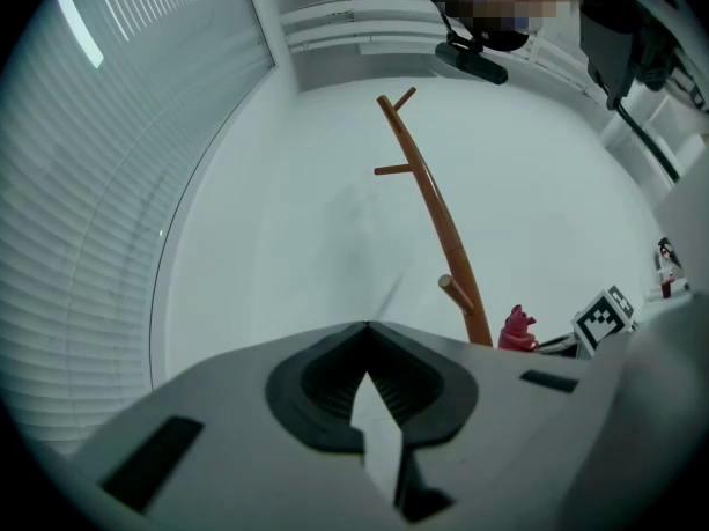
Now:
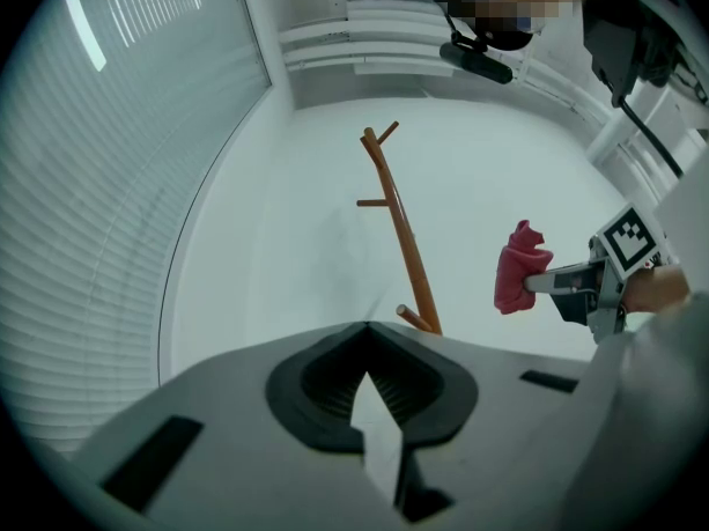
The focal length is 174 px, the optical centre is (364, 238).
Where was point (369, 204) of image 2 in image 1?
[389, 171]
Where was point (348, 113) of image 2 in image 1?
[356, 94]
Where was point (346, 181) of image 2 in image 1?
[357, 157]
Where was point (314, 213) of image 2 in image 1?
[324, 191]
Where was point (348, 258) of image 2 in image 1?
[363, 237]
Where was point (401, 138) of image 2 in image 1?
[414, 114]
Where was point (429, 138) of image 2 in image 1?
[443, 114]
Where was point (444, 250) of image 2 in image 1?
[467, 227]
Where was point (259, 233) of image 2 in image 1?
[266, 214]
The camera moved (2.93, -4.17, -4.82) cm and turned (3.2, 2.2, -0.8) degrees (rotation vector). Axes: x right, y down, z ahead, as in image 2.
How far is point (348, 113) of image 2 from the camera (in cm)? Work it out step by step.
In image 1: (356, 94)
Lens distortion: too large to triangulate
Depth ≈ 99.7 cm
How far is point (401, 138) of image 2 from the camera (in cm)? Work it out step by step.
In image 1: (414, 114)
Lens distortion: too large to triangulate
Depth ≈ 83.5 cm
